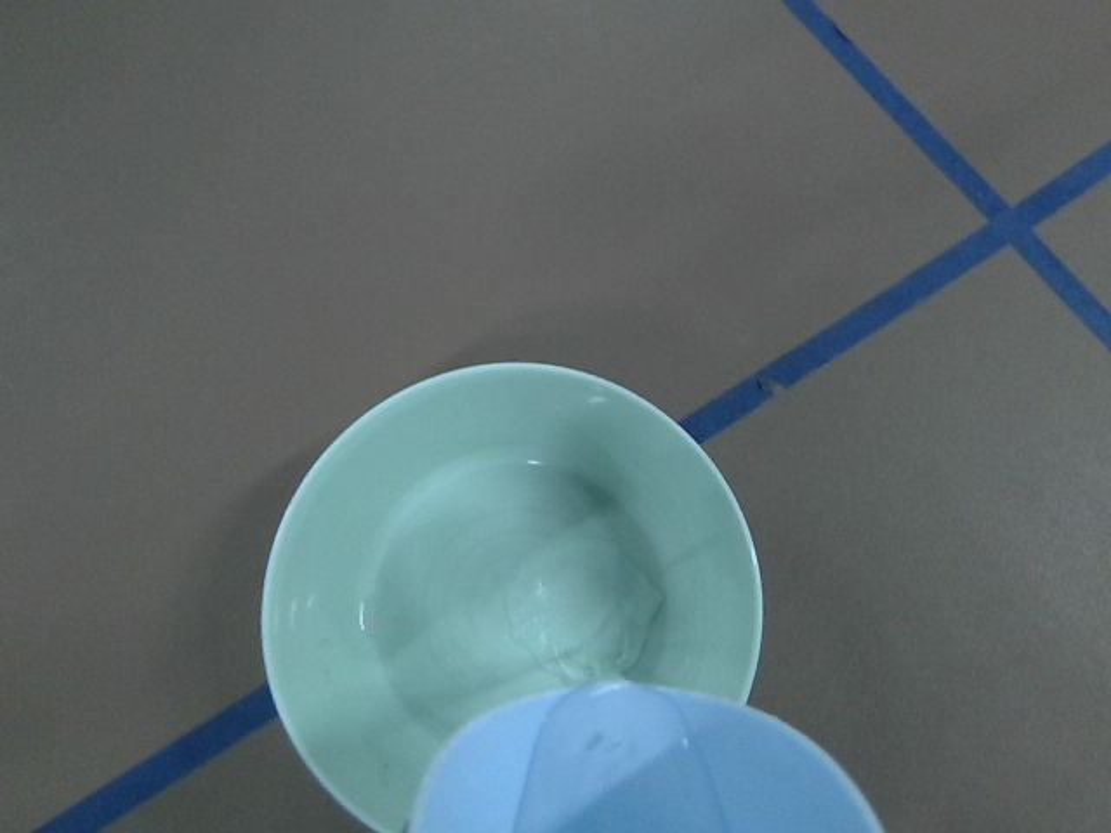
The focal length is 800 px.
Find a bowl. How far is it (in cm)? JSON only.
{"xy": [514, 533], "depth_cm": 23.5}
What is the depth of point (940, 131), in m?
0.282
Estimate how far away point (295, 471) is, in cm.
24.6
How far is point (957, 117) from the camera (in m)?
0.284
